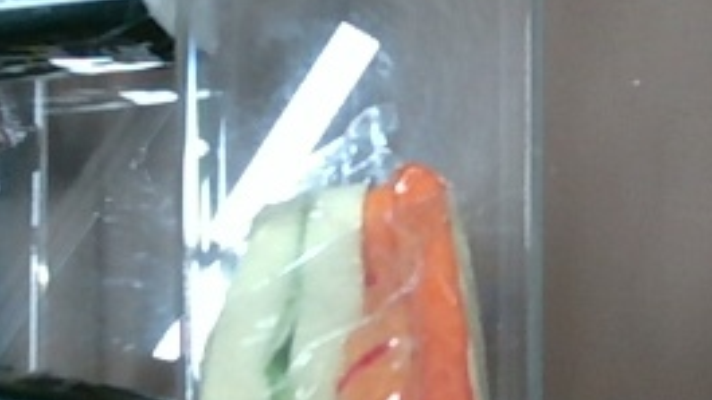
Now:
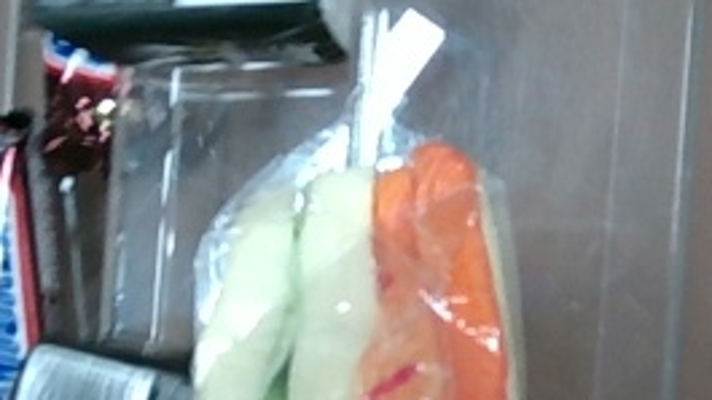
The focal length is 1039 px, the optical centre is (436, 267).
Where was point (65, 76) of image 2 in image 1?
out of view
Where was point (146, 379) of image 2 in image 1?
out of view
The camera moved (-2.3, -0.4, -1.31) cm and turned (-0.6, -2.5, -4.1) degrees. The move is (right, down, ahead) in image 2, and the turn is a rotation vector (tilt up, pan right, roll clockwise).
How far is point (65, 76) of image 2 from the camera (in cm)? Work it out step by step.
In image 1: out of view, so can't triangulate
Estimated depth ≈ 35.5 cm
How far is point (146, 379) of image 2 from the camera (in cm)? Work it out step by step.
In image 1: out of view, so can't triangulate
Estimated depth ≈ 25.1 cm
